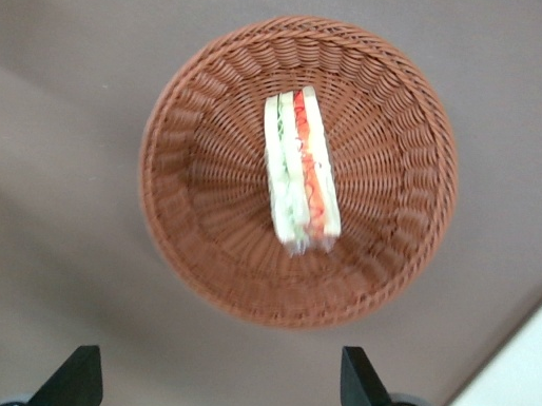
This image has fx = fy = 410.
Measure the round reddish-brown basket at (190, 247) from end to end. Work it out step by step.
True size ≈ 29.0 cm
Edges: (140, 172), (456, 172)
Size in pixels = 456 - 140 = 316 px
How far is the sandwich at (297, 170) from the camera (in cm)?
33.4
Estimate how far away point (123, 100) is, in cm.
42.7
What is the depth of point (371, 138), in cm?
40.1
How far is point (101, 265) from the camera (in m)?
0.482
